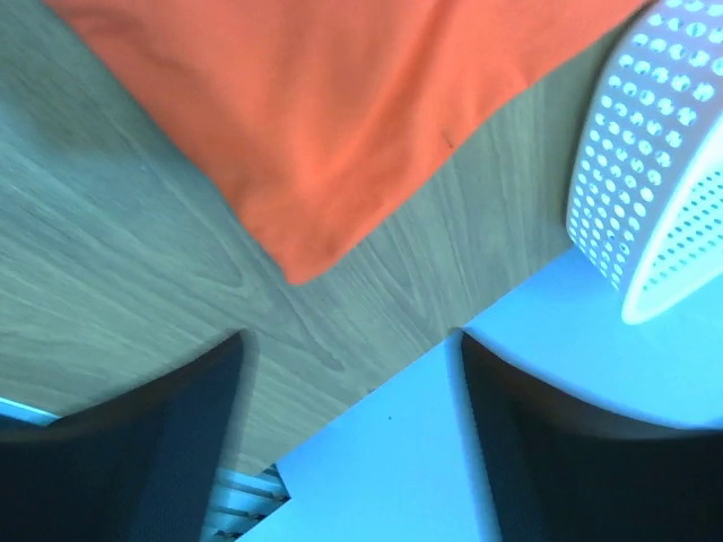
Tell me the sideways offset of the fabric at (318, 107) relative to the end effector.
14 millimeters left or so.
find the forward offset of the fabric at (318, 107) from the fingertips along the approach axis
Roughly 97 millimeters ahead of the tips.
